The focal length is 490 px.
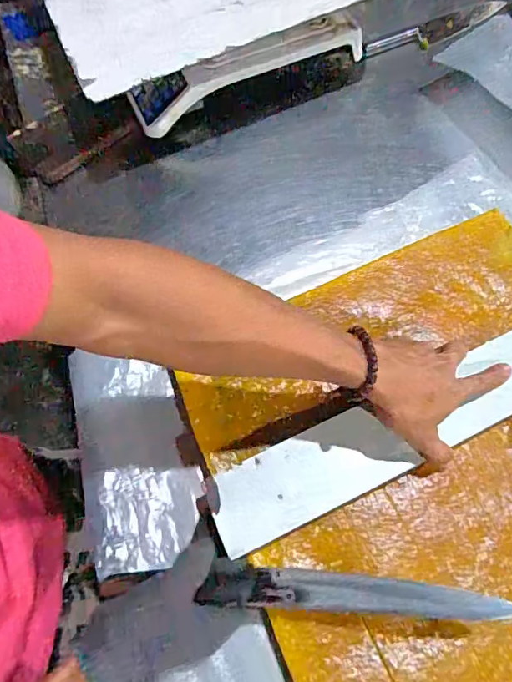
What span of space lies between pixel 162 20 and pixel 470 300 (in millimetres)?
525

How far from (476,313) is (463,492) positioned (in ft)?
0.62

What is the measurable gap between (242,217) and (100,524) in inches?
15.43

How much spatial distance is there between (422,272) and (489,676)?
14.57 inches

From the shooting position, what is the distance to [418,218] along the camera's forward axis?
0.60 meters

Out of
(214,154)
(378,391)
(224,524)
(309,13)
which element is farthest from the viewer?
(214,154)

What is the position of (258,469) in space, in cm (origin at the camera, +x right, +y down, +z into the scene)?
(0.3, 11.5, 45.1)

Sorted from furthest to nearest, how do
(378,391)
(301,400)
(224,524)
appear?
(301,400) → (224,524) → (378,391)

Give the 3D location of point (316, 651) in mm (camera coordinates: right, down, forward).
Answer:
(51, 251, 412)

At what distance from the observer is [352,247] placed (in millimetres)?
589

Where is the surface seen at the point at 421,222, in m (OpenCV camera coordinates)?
(0.210, -0.151, 0.596)

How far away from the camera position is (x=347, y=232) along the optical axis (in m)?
0.60

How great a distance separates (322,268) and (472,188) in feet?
0.75

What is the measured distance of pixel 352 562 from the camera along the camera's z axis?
1.420ft

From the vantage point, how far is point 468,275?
0.53m

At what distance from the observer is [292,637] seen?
1.372 ft

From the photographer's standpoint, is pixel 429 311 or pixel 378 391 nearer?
pixel 378 391

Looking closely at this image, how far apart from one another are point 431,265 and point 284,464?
27.8 centimetres

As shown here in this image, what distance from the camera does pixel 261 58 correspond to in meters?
0.61

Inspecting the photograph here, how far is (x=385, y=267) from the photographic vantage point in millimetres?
542

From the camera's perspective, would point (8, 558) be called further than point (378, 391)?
Yes

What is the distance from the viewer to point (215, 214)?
649 mm

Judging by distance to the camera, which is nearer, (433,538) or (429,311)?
(433,538)
